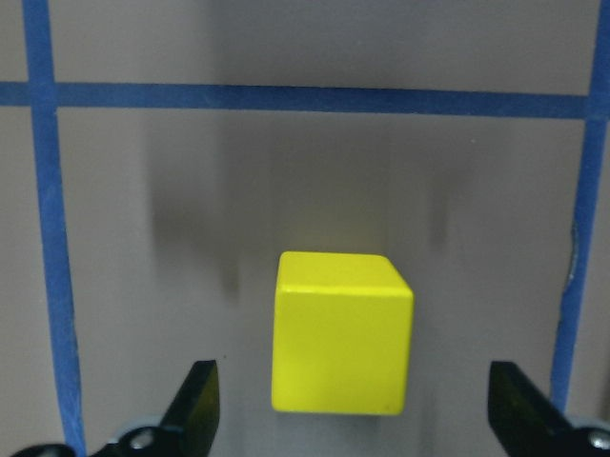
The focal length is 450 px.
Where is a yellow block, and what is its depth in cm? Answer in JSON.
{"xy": [344, 305], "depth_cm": 16.0}
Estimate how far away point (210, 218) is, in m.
0.20
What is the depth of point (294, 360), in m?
0.16
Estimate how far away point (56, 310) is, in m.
0.21
